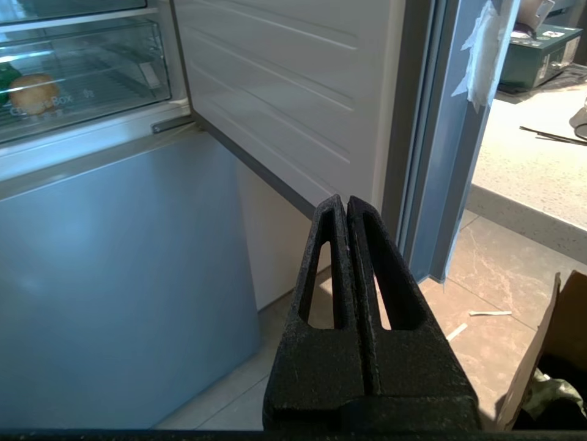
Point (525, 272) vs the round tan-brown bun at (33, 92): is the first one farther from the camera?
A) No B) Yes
B
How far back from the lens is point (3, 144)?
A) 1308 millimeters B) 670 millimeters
B
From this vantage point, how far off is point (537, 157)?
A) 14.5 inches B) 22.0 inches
B
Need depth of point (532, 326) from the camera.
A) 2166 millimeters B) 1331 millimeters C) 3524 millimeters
B
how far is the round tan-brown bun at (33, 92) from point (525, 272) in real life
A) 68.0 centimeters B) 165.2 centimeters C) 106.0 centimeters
B
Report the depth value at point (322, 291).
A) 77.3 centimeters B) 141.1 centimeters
B
